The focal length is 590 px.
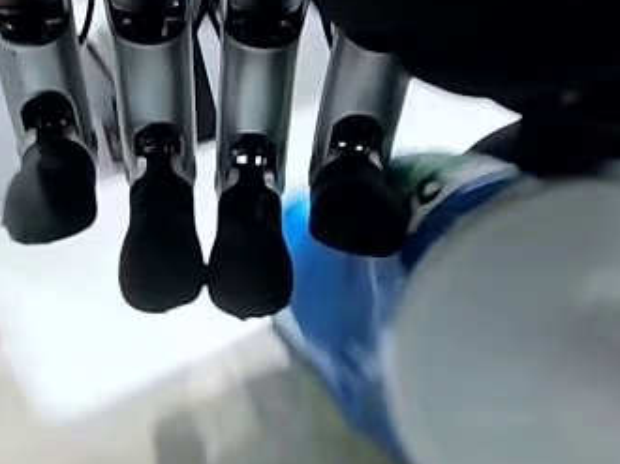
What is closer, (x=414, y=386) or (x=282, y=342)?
(x=414, y=386)

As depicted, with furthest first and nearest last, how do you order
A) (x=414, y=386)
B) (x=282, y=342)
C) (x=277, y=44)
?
1. (x=282, y=342)
2. (x=414, y=386)
3. (x=277, y=44)

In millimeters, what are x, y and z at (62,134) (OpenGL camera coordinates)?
(-51, 20, -116)

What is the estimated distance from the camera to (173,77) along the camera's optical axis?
0.355 ft

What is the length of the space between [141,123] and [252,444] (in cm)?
9.7

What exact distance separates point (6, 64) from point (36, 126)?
0.52 inches

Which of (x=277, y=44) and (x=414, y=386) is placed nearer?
(x=277, y=44)

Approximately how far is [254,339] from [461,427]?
9.2cm

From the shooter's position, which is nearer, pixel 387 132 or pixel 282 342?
pixel 387 132

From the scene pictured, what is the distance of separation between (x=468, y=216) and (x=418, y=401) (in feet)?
0.133

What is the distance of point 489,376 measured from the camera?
136 mm

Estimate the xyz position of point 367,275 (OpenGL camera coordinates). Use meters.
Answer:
(0.014, -0.011, -0.152)

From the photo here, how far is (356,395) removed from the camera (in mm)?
161

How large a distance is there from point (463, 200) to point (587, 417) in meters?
0.058

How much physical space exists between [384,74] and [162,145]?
0.147 feet

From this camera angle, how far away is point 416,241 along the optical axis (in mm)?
133

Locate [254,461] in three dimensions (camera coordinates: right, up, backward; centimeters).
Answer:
(-1.5, -6.2, -15.8)

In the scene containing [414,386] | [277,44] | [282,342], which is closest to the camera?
[277,44]

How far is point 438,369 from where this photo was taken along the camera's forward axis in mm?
132

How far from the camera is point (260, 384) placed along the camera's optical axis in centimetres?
18.6

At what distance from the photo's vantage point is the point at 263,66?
0.110 meters

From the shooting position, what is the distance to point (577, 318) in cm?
14.1

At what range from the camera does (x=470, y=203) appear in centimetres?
13.4
